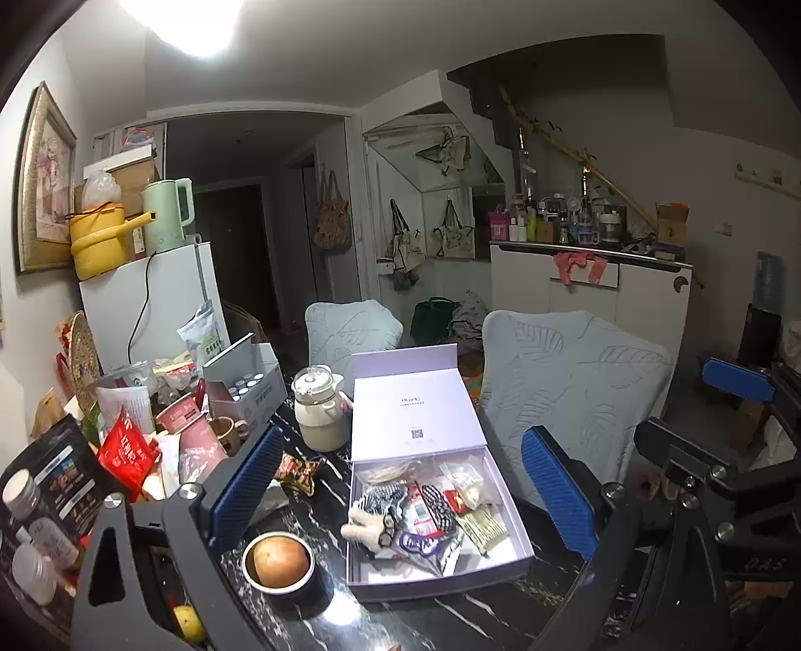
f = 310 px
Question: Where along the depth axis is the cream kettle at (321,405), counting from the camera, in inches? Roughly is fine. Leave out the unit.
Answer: 21

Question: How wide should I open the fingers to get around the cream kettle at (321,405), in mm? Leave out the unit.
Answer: 109

